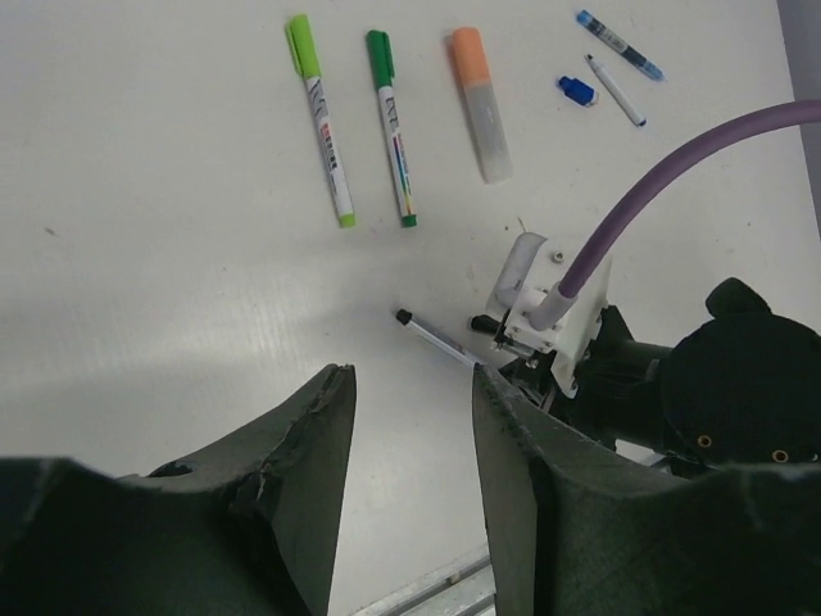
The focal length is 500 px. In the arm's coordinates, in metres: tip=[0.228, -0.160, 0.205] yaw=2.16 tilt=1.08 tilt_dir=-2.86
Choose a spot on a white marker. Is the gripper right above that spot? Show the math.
White marker: at (617, 93)
Spot straight below the gripper: (269, 373)
Offset right in the picture: about 0.310 m
Offset up in the picture: about 0.263 m
Picture right, in the arm's axes = (cos(yaw), sin(yaw)) = (cos(2.16), sin(2.16)) = (-0.556, 0.831)
Picture up, in the arm's axes = (-sin(yaw), cos(yaw)) = (-0.831, -0.556)
Move = offset right * picture right + offset up * picture up = 0.310 * (-0.556, 0.831) + 0.263 * (-0.831, -0.556) = (-0.391, 0.111) m
New position = tip + move = (0.228, -0.160) + (-0.391, 0.111) = (-0.163, -0.049) m
Length of the move = sqrt((-0.391)^2 + 0.111^2) = 0.406 m
Lined up (within 0.02 m)? 0.406 >= 0.02, so no
